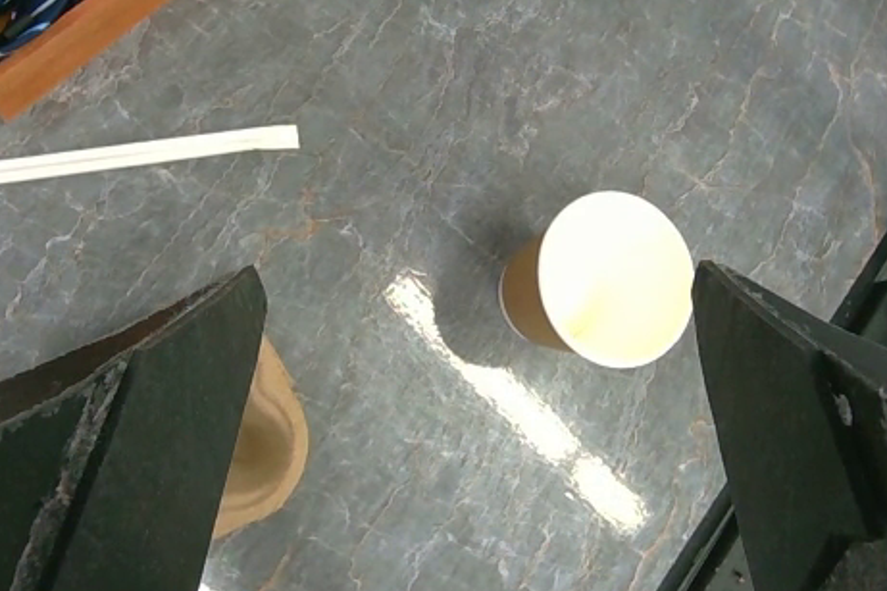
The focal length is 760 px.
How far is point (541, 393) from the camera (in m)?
0.450
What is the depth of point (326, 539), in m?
0.391
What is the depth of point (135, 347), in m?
0.100
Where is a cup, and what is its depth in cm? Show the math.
Location: (595, 289)
Edges: (547, 229), (666, 349)
Apparent span = √((666 − 547)² + (349 − 229)²) = 169 px
Real span ≈ 8.6 cm
Distance = focal length × real span / apparent span = 760 × 8.6 / 169 = 38.7 cm
